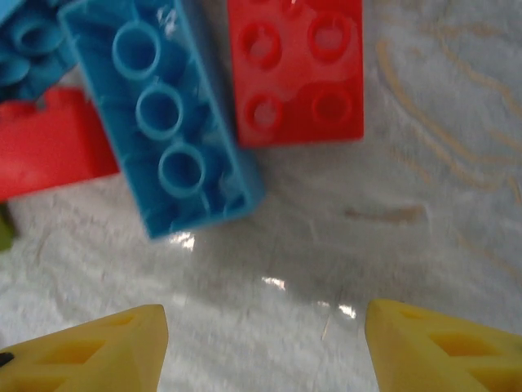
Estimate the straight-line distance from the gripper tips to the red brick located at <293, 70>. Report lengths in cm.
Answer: 6.8
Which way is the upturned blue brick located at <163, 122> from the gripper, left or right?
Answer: left
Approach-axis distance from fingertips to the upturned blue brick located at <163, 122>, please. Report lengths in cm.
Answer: 1.6
